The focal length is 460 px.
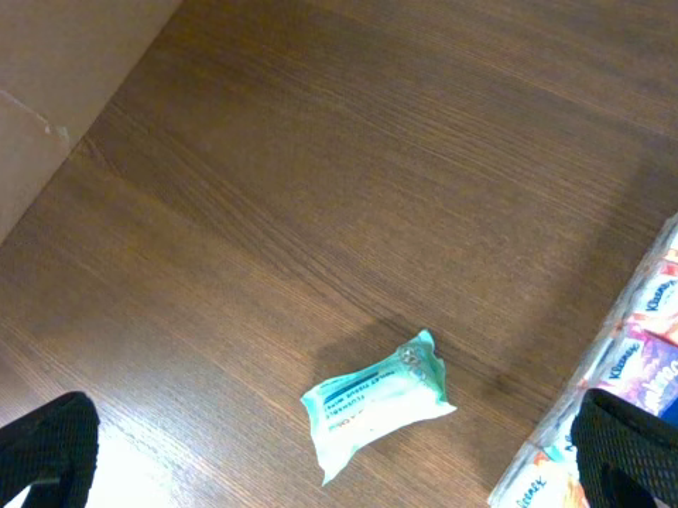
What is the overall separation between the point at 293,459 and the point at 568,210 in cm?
31.6

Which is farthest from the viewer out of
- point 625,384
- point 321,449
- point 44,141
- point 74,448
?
point 44,141

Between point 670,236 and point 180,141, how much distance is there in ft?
1.516

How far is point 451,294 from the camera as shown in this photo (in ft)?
1.285

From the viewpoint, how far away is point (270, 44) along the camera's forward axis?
513 millimetres

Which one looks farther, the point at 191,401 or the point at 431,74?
the point at 431,74

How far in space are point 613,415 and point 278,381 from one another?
1.150 feet

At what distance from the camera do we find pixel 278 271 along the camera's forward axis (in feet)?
1.416

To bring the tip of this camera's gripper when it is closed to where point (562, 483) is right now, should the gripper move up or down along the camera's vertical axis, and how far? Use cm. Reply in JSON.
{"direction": "down", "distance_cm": 11.2}

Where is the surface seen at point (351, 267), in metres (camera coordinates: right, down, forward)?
(0.011, 0.012, 0.418)

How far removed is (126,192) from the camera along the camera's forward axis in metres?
0.495

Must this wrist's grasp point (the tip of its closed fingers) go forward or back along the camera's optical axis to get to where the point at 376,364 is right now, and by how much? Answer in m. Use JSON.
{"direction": "forward", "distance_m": 0.269}

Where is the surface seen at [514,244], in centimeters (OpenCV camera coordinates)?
(15.2, -0.8, 39.2)

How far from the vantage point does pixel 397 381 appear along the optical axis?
1.100 ft

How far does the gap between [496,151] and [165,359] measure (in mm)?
362

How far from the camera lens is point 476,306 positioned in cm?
38.4

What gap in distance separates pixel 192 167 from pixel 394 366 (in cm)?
29.7

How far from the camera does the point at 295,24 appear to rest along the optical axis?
51.3cm

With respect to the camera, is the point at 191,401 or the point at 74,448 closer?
the point at 74,448

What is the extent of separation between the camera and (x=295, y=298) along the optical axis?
42.0cm

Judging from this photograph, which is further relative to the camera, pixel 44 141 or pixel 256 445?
pixel 44 141

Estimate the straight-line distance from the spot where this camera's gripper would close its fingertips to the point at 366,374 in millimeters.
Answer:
267

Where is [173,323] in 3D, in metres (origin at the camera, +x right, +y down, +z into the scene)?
(-0.157, 0.066, 0.439)

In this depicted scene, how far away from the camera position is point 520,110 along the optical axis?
42.7 centimetres

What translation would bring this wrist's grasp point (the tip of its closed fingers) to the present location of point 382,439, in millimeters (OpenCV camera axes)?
(33, 117, 275)

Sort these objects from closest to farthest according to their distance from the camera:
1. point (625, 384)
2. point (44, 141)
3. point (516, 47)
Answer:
point (625, 384) < point (516, 47) < point (44, 141)

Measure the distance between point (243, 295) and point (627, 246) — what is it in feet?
1.108
